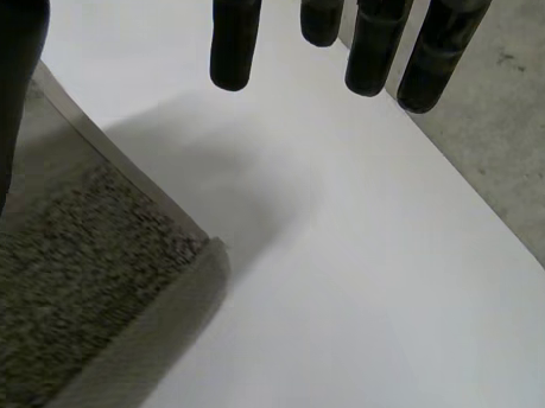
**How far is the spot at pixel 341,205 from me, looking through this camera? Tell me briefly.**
About 13.2 in.

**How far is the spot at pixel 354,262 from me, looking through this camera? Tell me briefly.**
About 11.8 in.

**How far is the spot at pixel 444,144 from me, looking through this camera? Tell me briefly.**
About 21.3 in.

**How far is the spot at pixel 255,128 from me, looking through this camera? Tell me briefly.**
About 13.0 in.

